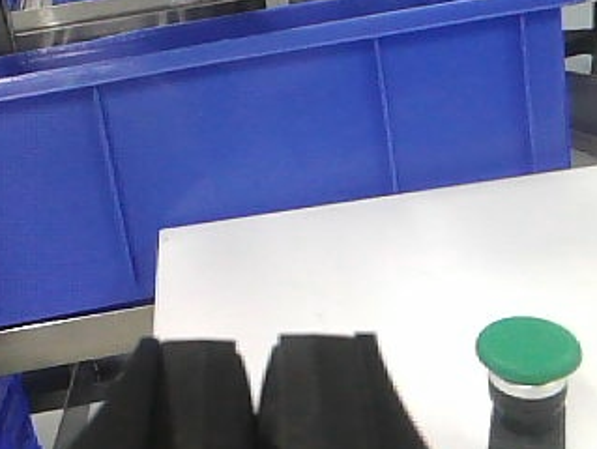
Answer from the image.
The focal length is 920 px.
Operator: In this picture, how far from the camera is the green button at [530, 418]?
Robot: That's 34.6 cm.
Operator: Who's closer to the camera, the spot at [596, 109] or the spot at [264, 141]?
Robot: The closer one is the spot at [264, 141].
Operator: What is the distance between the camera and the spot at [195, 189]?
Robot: Looks like 62.5 cm.
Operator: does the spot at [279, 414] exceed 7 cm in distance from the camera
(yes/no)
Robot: Yes.
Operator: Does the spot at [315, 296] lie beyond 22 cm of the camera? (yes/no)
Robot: Yes.
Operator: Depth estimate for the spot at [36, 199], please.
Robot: Close to 61.1 cm.
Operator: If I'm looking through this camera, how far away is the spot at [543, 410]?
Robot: Close to 34.3 cm.
